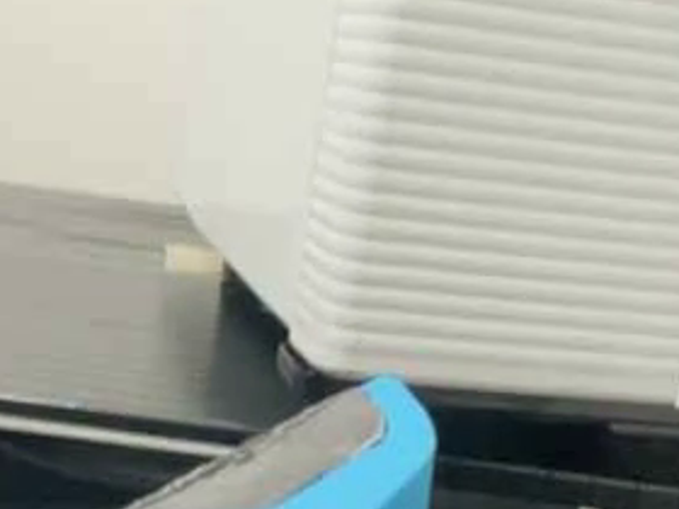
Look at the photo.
The spot at (27, 161) is how far from the camera (mm)? Format: JSON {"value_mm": 1043}
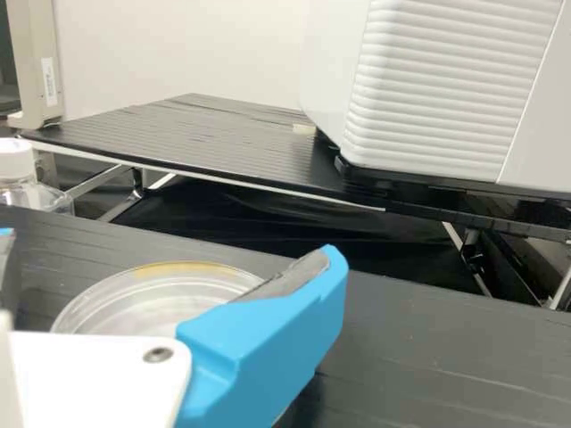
The spot at (69, 65) is how far from the camera (mm)? Format: JSON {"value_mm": 1062}
